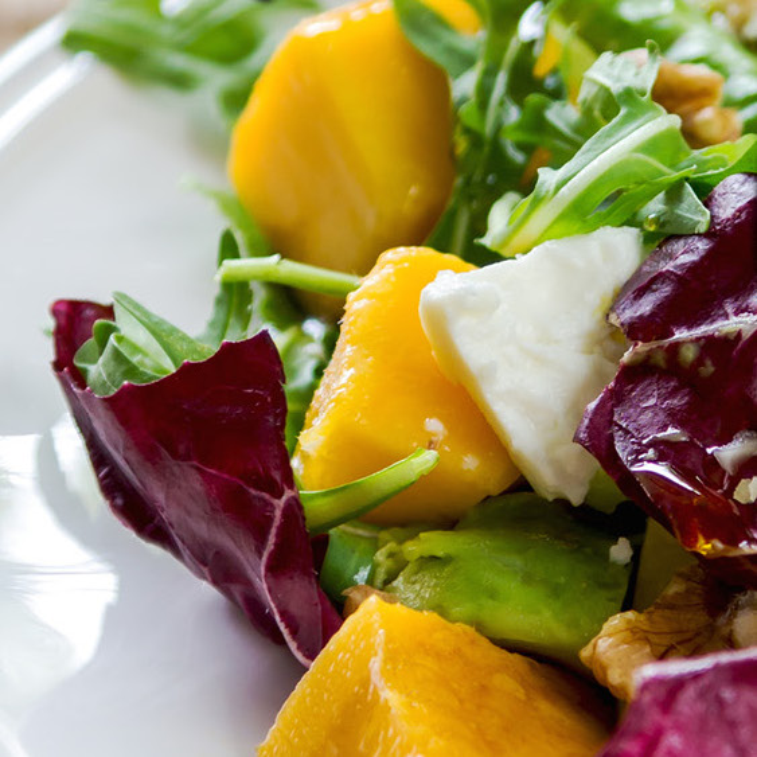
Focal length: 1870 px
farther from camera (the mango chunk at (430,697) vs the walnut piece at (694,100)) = The walnut piece
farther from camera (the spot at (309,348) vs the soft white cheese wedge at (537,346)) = The spot at (309,348)
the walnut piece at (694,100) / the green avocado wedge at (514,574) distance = 6 centimetres
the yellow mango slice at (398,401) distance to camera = 19 centimetres
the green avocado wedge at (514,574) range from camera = 18 centimetres
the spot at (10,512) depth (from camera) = 20 centimetres
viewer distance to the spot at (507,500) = 19 centimetres
